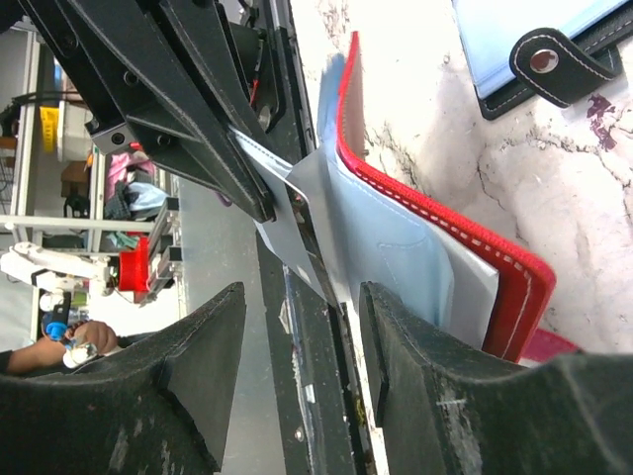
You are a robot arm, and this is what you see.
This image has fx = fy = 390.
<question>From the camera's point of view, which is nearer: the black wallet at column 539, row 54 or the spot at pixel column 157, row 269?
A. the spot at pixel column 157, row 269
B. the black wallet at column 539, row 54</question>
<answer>B. the black wallet at column 539, row 54</answer>
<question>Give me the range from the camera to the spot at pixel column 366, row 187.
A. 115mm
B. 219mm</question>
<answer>A. 115mm</answer>
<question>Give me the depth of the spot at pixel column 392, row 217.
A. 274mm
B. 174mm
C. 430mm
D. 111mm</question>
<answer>D. 111mm</answer>
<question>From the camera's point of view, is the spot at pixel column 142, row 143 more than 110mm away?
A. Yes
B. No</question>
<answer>A. Yes</answer>
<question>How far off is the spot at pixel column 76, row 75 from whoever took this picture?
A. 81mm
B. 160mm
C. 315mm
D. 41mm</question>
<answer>B. 160mm</answer>
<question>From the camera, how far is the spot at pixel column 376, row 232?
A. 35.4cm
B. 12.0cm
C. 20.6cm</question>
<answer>B. 12.0cm</answer>
